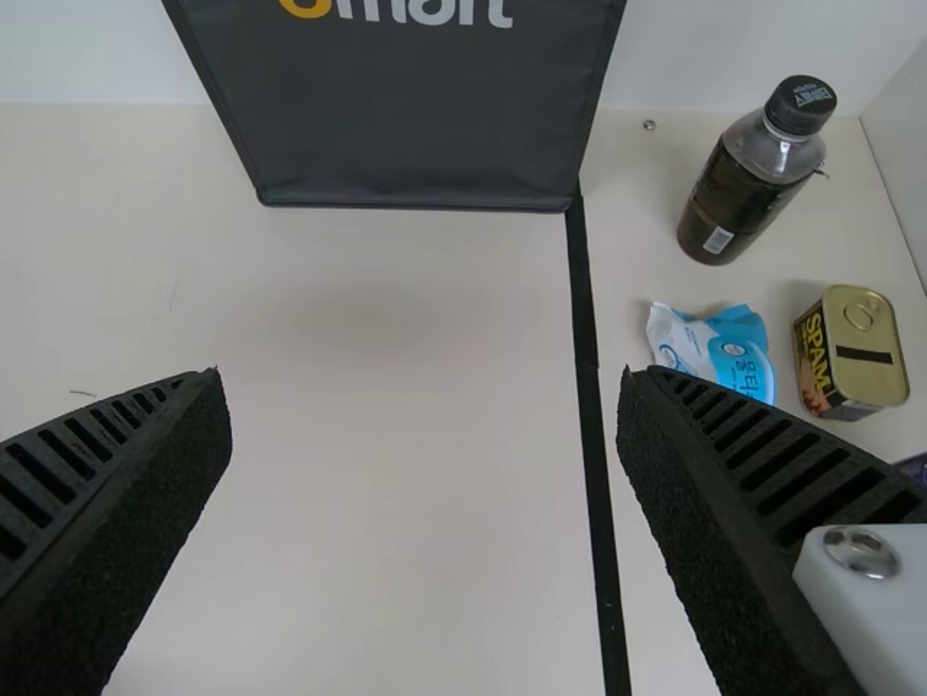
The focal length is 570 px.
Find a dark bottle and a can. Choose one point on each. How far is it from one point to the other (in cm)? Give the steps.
Dark bottle: at (746, 183), depth ≈ 43.5 cm
Can: at (852, 355), depth ≈ 44.2 cm
Difference across the image ≈ 15.9 cm
Depth difference = 44.2 - 43.5 = 0.7 cm
Straight-line distance = √(difference across the image² + depth difference²) = √(15.9² + 0.7²) = 15.9 cm
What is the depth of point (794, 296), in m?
0.518
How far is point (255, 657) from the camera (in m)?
0.381
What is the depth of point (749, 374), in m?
0.419
